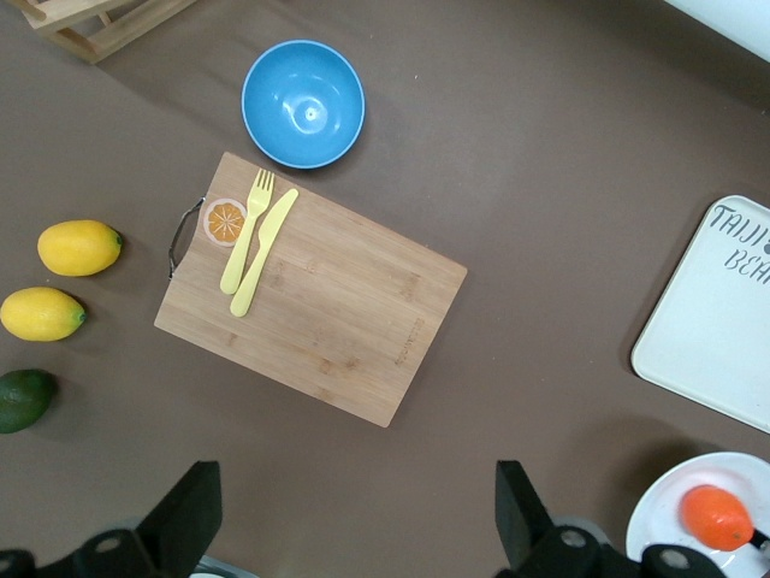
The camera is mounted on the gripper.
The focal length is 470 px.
How far must the end effector move forward until its tips are level with the wooden cutting board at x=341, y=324?
[A] 429 mm
[B] 2019 mm
[C] 719 mm
[D] 1205 mm
[A] 429 mm
What lateral offset do the fingertips have to make up to be aligned with the wooden cutting board?
[A] 51 mm to the right
[B] 51 mm to the left
[B] 51 mm to the left
